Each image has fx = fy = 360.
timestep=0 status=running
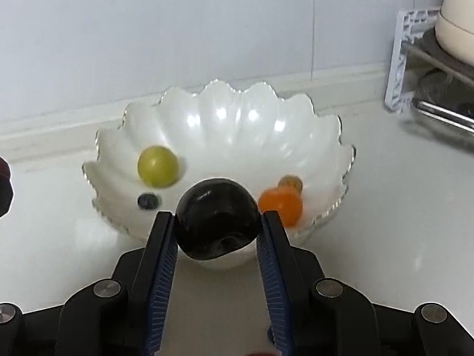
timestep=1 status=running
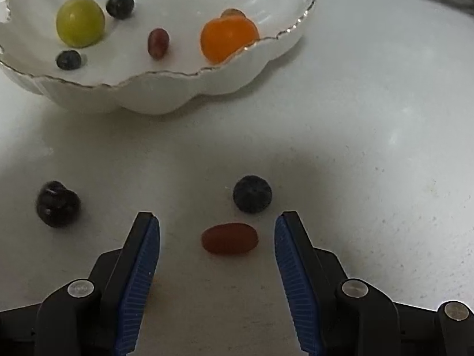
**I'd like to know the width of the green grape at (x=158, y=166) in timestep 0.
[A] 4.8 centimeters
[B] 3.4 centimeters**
[A]

